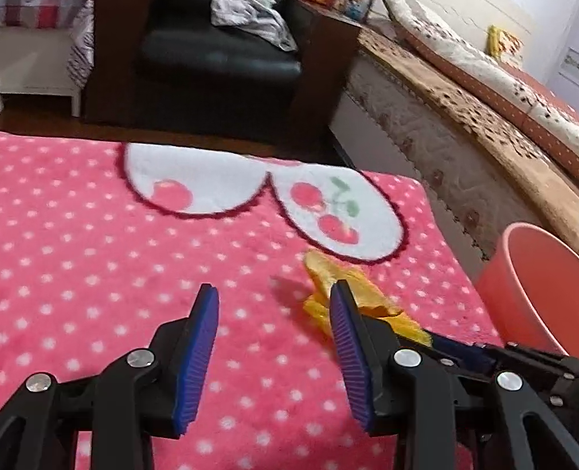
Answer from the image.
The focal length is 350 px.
| the long bed at (531, 121) depth beyond the spot at (24, 304) | 61.7 centimeters |
| the black armchair at (221, 35) depth | 104.1 centimeters |
| camera depth of the spot at (34, 275) | 16.4 centimeters |
| distance from camera to the spot at (88, 247) | 19.2 centimeters |
| the spot at (219, 230) range from camera | 24.1 centimeters |
| the spot at (328, 119) z-depth | 128.6 centimeters |
| the long bed at (531, 121) / the black armchair at (221, 35) distance | 101.3 centimeters |
